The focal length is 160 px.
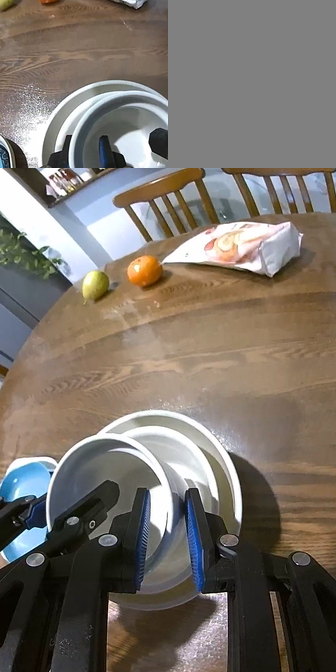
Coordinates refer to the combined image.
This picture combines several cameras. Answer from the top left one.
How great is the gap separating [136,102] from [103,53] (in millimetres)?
160

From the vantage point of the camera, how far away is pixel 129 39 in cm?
26.8

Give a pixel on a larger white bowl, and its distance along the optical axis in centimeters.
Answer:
[61, 110], 14.2 centimeters

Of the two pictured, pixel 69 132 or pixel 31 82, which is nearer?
pixel 69 132

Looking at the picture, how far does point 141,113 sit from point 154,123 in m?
0.015

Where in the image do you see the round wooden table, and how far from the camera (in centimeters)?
[88,49], 25.9 centimeters

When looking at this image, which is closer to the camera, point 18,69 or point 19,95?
point 19,95

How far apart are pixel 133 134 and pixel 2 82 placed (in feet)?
0.711

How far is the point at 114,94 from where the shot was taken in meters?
0.101

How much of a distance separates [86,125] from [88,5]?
319 millimetres

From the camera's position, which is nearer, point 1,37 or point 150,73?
point 150,73

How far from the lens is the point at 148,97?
10.0cm

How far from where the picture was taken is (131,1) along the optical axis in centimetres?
29.2

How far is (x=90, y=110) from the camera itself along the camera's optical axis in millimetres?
96

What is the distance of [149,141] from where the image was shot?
0.328 feet

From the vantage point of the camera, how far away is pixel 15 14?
34.5 cm

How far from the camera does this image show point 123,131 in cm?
12.6

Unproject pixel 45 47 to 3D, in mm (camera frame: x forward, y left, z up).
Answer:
(268, 69, 66)

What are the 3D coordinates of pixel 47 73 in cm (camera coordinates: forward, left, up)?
(23.8, 5.7, 1.7)
